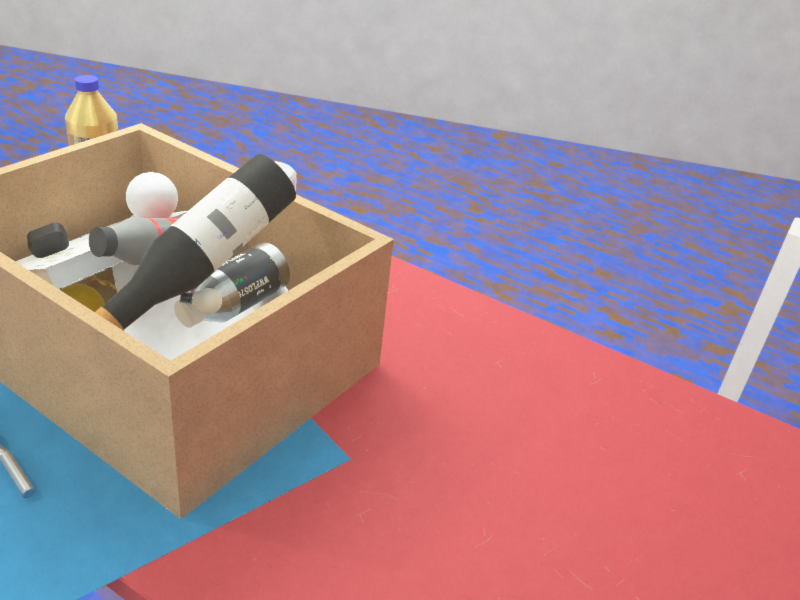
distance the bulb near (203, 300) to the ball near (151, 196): 18.3 centimeters
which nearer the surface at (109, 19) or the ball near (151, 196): The ball near (151, 196)
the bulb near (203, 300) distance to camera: 76.6 centimeters
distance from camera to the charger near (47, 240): 85.9 centimeters
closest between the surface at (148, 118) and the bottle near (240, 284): The bottle near (240, 284)
